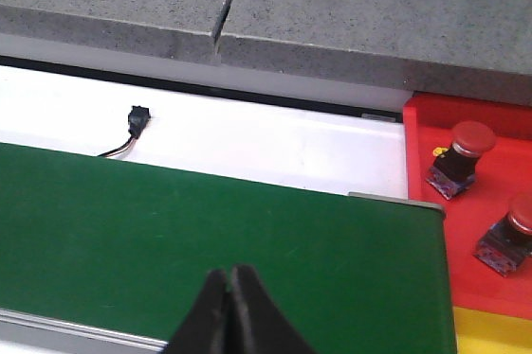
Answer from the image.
In the wrist camera frame, the gripper points at the yellow tray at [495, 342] by going down.
From the viewpoint of this photo, the yellow tray is 38.3 cm away.
With respect to the gripper tips, the lateral displacement of the red button at [473, 136] is 22.0 cm to the right.
In the pointing direction, the distance still to close between the jaws and the red button at [473, 136] is 31.7 cm.
From the hand's current position, the yellow tray is to the right.
